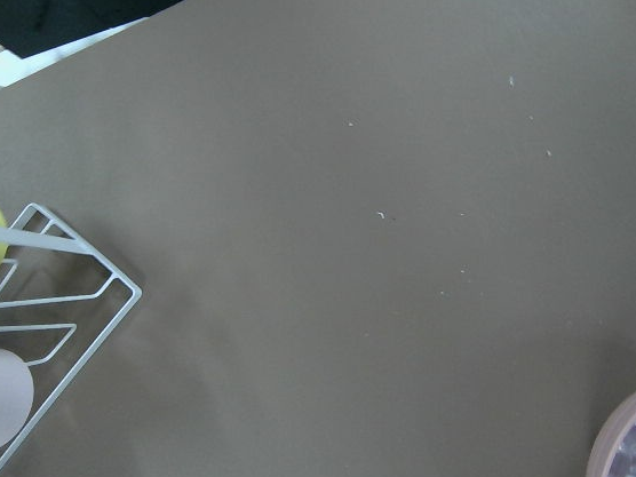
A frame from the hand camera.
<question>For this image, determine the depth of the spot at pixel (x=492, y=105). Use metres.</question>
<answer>0.465</answer>
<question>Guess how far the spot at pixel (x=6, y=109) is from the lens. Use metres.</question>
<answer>0.514</answer>
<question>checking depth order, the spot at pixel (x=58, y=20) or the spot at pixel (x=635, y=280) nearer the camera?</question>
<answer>spot at pixel (x=635, y=280)</answer>
